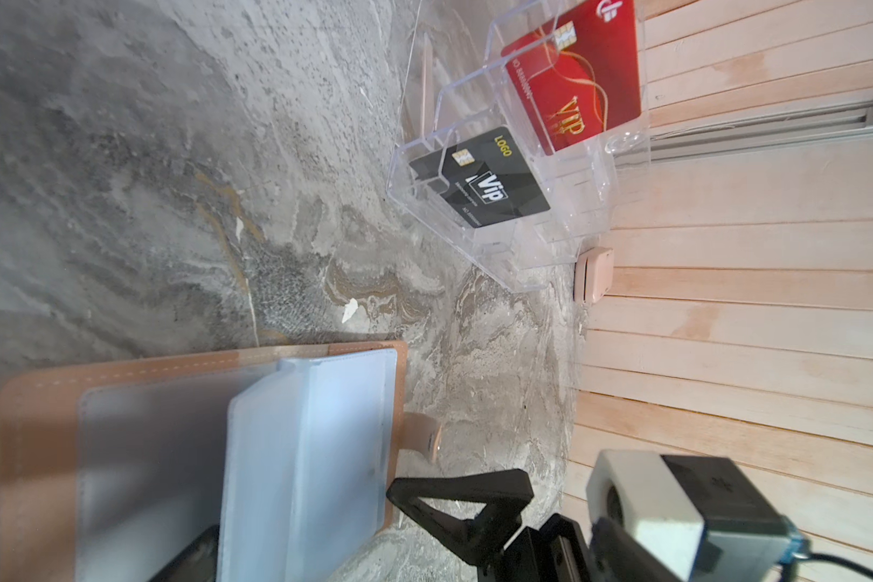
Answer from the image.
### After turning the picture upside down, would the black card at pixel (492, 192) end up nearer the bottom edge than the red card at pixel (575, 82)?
no

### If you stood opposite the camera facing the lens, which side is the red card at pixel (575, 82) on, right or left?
left

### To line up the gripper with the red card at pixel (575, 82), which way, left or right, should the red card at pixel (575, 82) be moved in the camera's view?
left

